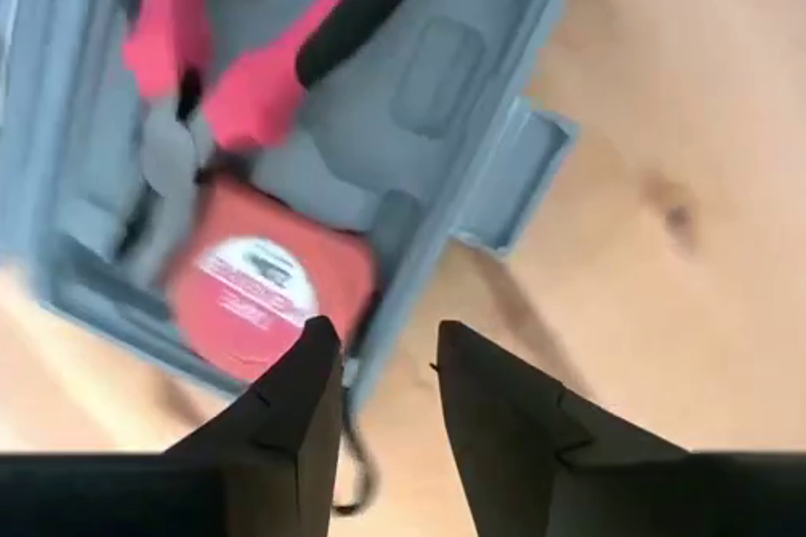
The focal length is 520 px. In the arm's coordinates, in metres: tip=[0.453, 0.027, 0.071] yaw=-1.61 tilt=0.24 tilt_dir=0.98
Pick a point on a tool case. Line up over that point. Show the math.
Tool case: pixel (417, 159)
Going straight down, the gripper lands at: (419, 282)
Gap right in the image ~ -0.002 m
Gap up in the image ~ 0.039 m
Image right, in the arm's axes = (cos(yaw), sin(yaw)) = (cos(-1.61), sin(-1.61)) = (-0.039, -0.999)
Image up, in the arm's axes = (-sin(yaw), cos(yaw)) = (0.999, -0.039)
Move = gap right * image right + gap up * image up = -0.002 * (-0.039, -0.999) + 0.039 * (0.999, -0.039) = (0.039, 0.000) m
Goal = tip + move = (0.453, 0.027) + (0.039, 0.000) = (0.492, 0.027) m
Length of the move = sqrt(0.039**2 + 0.000**2) = 0.039 m
Lined up already (within 0.02 m)? 0.039 >= 0.02, so no
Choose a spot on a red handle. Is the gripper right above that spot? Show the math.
Red handle: pixel (169, 40)
Going straight down, the gripper lands at: (419, 282)
Gap right in the image ~ -0.069 m
Gap up in the image ~ 0.071 m
Image right, in the arm's axes = (cos(yaw), sin(yaw)) = (cos(-1.61), sin(-1.61)) = (-0.039, -0.999)
Image up, in the arm's axes = (-sin(yaw), cos(yaw)) = (0.999, -0.039)
Move = gap right * image right + gap up * image up = -0.069 * (-0.039, -0.999) + 0.071 * (0.999, -0.039) = (0.074, 0.066) m
Goal = tip + move = (0.453, 0.027) + (0.074, 0.066) = (0.527, 0.093) m
Length of the move = sqrt(0.074**2 + 0.066**2) = 0.099 m
Lined up (within 0.02 m)? 0.099 >= 0.02, so no
